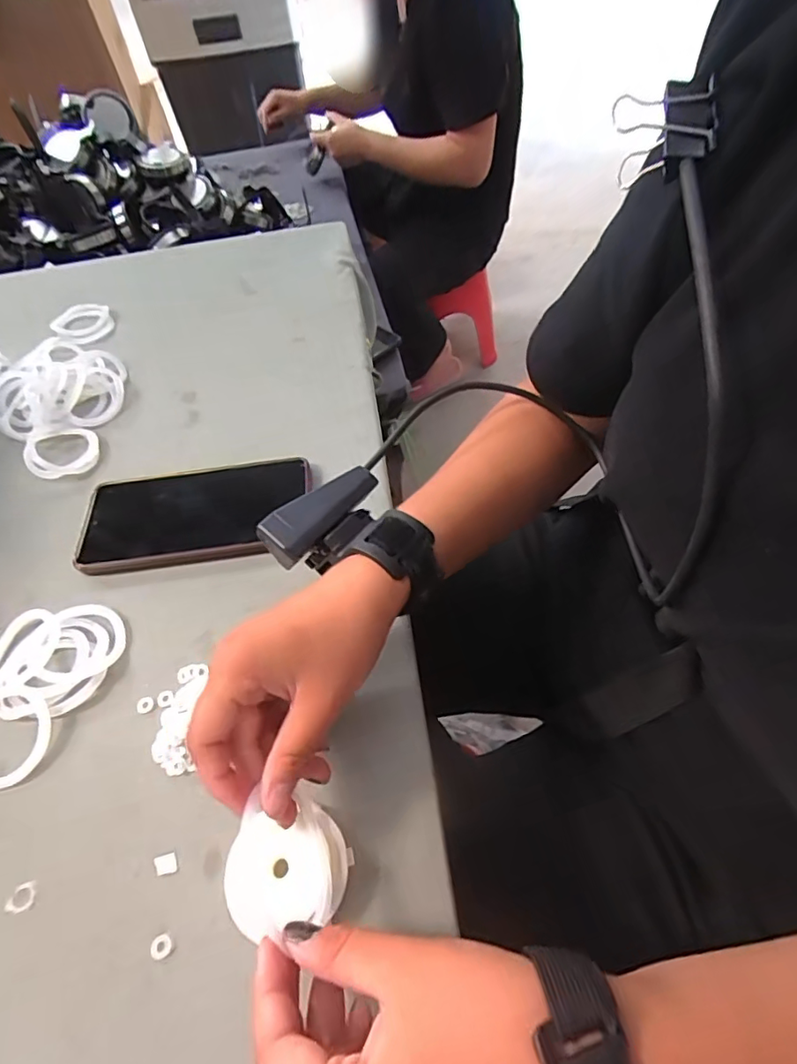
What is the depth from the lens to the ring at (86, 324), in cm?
55.8
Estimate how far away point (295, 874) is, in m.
0.252
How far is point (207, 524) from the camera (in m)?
0.396
